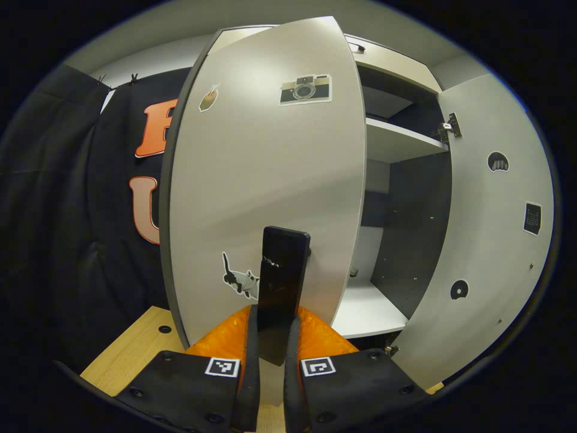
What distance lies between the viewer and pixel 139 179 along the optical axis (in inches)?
14.53

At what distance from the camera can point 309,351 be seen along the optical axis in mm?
69

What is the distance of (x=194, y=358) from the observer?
0.053 m

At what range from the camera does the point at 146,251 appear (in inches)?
15.89

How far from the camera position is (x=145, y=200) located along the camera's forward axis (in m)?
0.383
